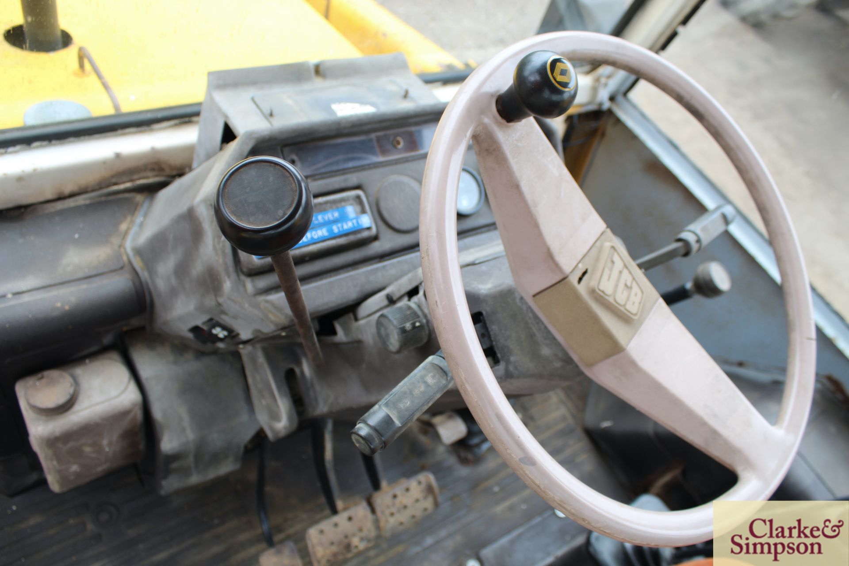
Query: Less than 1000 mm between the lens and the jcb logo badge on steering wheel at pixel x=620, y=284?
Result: Yes
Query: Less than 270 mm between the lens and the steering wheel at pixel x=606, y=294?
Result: No
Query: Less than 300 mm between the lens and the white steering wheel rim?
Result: No
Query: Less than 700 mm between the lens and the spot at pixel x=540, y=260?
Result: Yes
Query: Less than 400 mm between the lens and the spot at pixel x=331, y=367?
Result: No
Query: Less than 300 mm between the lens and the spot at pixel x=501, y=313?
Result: No
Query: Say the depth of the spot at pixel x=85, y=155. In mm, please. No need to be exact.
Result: ~715 mm
